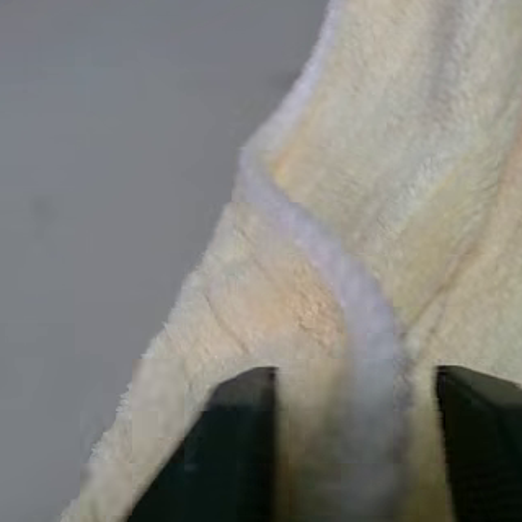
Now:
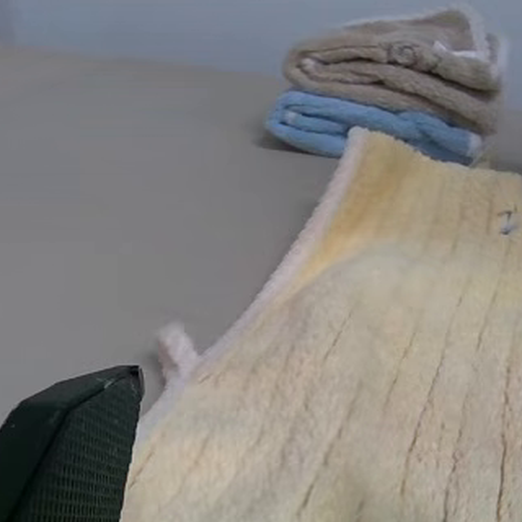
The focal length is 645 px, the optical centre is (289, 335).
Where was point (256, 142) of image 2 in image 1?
out of view
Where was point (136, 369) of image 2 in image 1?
on the gripper
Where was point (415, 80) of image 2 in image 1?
out of view
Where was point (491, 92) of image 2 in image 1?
out of view
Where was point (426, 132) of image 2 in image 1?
out of view
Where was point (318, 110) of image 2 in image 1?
out of view
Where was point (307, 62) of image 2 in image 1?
out of view
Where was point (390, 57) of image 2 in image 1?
out of view
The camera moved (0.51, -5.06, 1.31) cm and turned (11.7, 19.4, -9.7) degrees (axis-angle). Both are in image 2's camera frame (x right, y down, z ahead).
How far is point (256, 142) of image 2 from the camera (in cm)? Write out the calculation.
In image 1: out of view, so can't triangulate
Depth by eye ≈ 46.1 cm
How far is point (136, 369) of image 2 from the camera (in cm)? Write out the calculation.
In image 1: it moves with the camera, so can't triangulate
Depth by eye ≈ 10.4 cm
